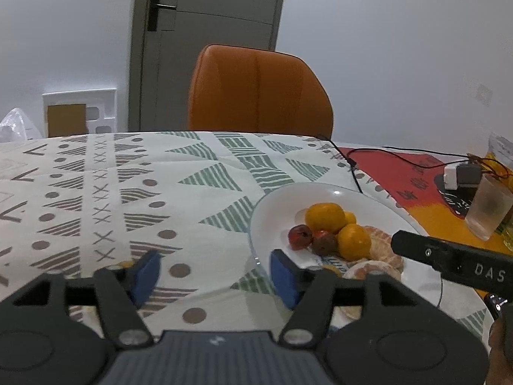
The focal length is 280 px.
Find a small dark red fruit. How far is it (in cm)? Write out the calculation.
Position in the image: (299, 236)
Edges: (296, 225), (304, 248)
Span in pixels = √((304 − 296)² + (248 − 225)²) = 24 px
Real span ≈ 2.3 cm
Depth = focal length × real span / span in pixels = 280 × 2.3 / 24 = 26.8 cm
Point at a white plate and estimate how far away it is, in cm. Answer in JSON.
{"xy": [282, 207], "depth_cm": 28.9}
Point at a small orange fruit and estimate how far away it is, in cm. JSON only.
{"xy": [353, 238], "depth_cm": 24.9}
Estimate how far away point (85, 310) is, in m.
0.18
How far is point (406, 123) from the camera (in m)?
0.82
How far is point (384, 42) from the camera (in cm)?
83.6
